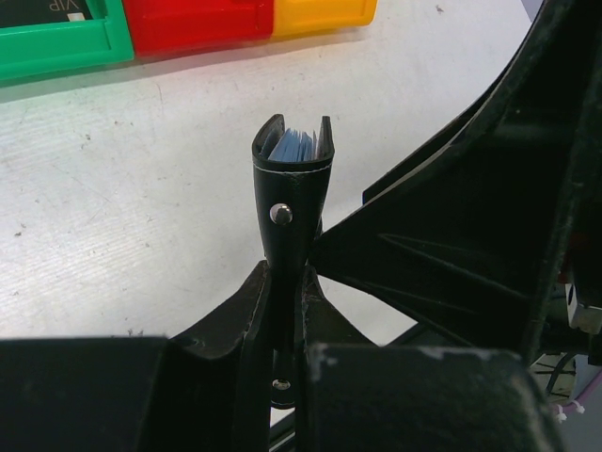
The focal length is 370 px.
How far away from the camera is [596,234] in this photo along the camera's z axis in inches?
4.52

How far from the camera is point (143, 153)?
29.5 centimetres

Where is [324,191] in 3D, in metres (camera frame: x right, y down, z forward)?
(0.008, -0.012, 0.114)

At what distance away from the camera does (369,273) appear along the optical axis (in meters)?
0.134

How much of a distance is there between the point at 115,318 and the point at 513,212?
0.864 feet

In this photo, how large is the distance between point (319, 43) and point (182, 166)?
0.655ft

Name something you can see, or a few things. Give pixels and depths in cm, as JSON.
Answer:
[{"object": "card holder", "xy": [287, 201], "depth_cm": 10.8}, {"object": "desk", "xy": [113, 217], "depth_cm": 27.8}, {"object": "credit cards", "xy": [293, 147], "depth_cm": 12.7}]

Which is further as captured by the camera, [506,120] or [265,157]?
[265,157]

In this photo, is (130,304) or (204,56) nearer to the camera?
(130,304)

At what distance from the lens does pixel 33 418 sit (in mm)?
30

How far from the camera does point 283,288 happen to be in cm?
11.3

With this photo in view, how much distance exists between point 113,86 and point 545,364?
53.5cm

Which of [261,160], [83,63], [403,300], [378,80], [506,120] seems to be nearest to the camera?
[506,120]

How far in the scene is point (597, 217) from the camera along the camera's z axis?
4.45 inches

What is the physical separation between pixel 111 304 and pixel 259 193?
0.689ft

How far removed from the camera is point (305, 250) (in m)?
0.118

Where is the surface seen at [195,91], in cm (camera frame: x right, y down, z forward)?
(-9.0, -12.0, 32.1)

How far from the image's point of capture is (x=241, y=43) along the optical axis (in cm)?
34.7
